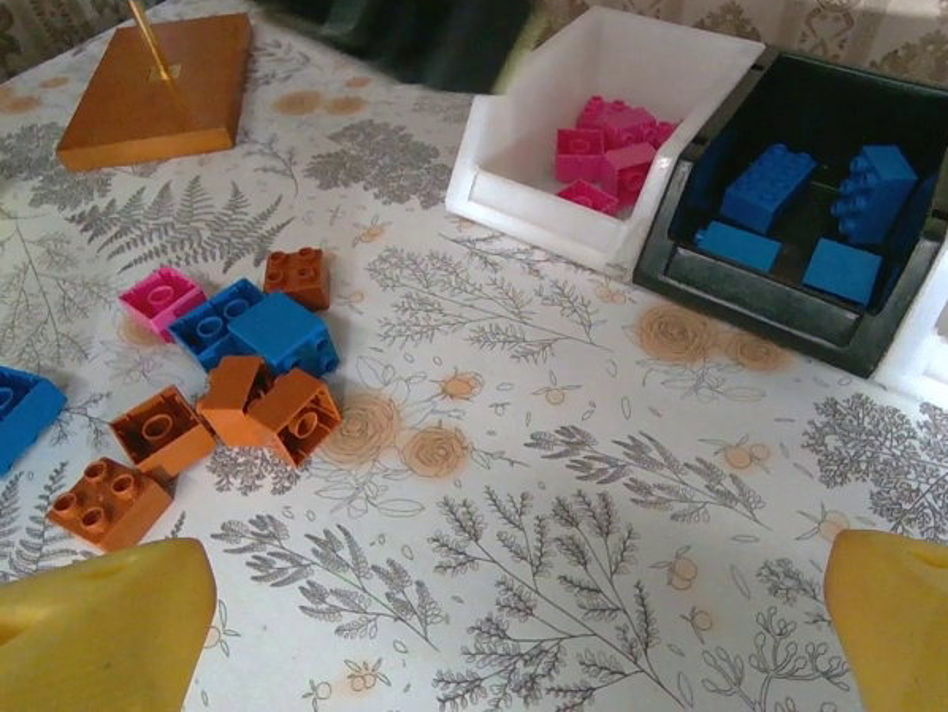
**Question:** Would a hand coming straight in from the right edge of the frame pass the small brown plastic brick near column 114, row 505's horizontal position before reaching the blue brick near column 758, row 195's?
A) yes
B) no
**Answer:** B

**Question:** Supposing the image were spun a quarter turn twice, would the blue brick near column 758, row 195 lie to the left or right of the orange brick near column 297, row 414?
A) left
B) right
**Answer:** A

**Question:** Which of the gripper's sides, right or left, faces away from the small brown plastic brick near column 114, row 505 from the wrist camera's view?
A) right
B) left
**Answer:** A

